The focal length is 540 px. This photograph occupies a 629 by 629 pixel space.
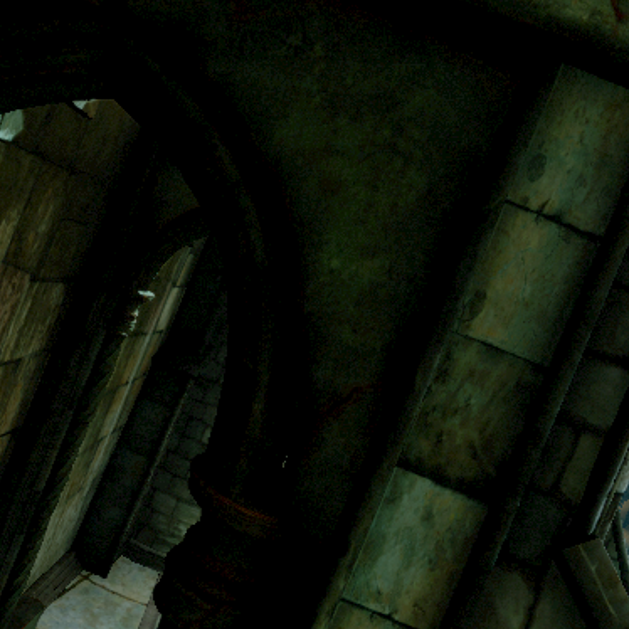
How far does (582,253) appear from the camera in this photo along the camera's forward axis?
1764 mm

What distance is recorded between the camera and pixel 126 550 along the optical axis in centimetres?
1043

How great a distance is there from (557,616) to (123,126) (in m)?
5.41

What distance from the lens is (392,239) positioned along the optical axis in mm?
1846

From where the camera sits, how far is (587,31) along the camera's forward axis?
1.63 meters

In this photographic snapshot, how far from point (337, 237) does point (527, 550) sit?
50.2 inches

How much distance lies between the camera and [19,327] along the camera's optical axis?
5138 mm

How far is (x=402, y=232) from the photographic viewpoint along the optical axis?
6.05 ft

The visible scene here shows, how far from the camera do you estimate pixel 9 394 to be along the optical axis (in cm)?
546

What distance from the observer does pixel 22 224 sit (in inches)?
179

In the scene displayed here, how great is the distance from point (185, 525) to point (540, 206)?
1036cm

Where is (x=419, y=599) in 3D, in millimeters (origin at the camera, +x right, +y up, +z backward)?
(361, -968, -1832)

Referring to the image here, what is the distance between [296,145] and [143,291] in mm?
4713

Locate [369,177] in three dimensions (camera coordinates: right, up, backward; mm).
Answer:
(192, 473, -1842)

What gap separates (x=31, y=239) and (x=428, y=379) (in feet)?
13.7

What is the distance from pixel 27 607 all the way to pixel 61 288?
4.24 m

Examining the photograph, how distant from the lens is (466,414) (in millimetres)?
1802

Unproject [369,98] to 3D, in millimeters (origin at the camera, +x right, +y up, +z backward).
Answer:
(191, 743, -1832)
